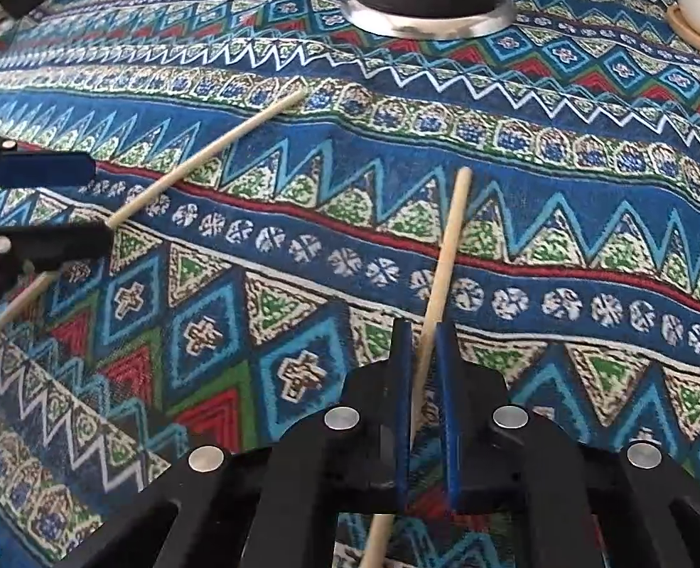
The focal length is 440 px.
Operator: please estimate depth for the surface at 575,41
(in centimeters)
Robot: That's 21.2 cm.
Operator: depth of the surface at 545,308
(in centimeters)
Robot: Roughly 13.2 cm from the viewpoint.
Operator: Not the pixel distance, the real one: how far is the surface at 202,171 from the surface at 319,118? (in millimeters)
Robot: I'd say 58 mm.
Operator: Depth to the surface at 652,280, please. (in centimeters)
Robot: 13.0 cm from the camera.
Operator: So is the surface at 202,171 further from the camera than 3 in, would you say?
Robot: yes
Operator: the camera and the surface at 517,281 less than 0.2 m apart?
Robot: yes
